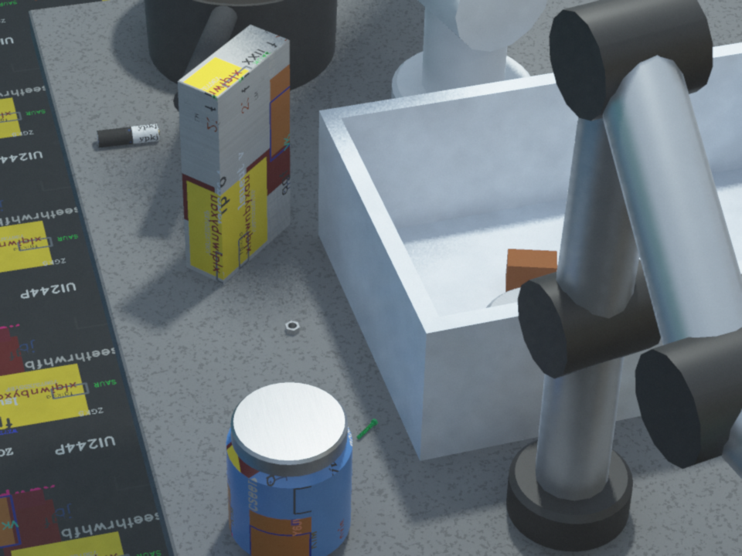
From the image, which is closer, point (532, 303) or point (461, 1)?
point (532, 303)

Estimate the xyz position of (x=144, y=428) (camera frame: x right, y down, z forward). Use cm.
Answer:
(-16.0, 10.7, 150.8)

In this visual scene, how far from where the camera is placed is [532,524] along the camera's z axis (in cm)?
141.9

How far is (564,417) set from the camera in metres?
1.370

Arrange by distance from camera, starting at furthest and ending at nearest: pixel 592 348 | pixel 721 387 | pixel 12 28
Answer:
pixel 12 28
pixel 592 348
pixel 721 387

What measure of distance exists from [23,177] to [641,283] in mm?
1716

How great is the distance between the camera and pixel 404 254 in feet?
4.833

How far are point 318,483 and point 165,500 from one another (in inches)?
5.62

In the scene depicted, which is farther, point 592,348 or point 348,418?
point 348,418

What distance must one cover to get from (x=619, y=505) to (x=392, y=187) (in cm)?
35.6

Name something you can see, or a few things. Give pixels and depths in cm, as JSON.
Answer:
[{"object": "jar", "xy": [289, 472], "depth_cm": 135.3}, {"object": "block", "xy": [528, 266], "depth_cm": 160.4}]

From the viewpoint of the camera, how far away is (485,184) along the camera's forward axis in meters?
1.679

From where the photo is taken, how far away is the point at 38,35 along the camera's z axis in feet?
6.172

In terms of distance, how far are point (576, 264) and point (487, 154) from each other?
0.383 meters

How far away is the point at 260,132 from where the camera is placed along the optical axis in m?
1.587

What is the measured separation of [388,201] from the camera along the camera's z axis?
1659 mm

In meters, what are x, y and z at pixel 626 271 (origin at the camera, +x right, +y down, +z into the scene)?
(0.155, -0.004, 1.289)

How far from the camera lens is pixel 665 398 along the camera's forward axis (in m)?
1.088
